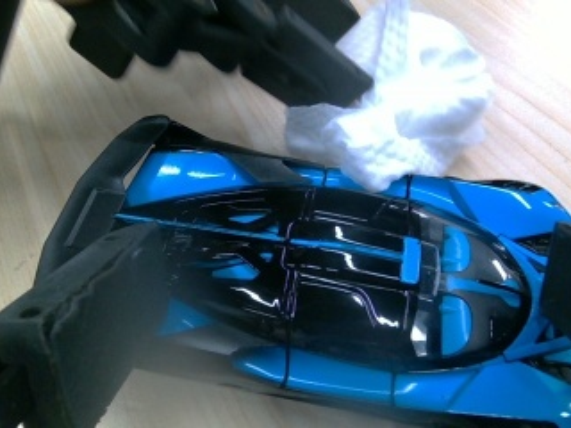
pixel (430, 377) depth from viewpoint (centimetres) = 8.5
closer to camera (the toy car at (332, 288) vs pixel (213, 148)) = toy car at (332, 288)
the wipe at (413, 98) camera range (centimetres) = 11.6
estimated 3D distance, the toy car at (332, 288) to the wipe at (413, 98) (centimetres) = 6.6
